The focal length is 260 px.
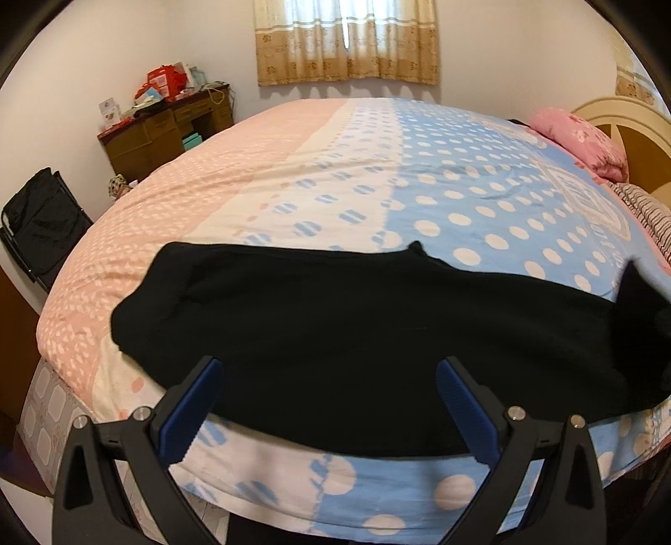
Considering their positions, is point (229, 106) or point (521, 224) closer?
point (521, 224)

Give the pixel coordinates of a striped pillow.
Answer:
(646, 209)

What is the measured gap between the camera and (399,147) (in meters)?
0.474

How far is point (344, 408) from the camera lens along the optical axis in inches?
6.05

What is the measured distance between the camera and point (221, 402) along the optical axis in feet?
0.506

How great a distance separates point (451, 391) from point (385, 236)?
0.201 meters

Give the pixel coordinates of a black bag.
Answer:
(37, 222)

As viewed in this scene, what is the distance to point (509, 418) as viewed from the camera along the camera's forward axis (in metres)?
0.060

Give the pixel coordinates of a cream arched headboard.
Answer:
(621, 121)

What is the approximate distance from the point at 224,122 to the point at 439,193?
234.5cm

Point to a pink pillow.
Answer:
[578, 142]

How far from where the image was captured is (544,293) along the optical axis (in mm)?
184

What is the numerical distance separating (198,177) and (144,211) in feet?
0.399

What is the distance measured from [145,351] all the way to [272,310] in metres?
0.110

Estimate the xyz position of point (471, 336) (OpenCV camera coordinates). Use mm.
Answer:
(113, 39, 176)

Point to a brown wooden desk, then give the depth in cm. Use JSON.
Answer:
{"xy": [168, 130], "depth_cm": 129.8}

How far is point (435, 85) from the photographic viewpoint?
1513mm

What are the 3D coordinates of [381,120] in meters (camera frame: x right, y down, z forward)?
(0.166, -0.515, 0.667)

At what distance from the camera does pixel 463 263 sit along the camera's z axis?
23.6cm

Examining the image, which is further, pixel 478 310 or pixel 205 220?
pixel 205 220

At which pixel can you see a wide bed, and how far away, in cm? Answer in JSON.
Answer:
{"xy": [377, 176], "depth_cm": 36.9}

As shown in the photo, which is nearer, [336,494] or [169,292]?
[336,494]

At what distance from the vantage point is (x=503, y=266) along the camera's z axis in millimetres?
230
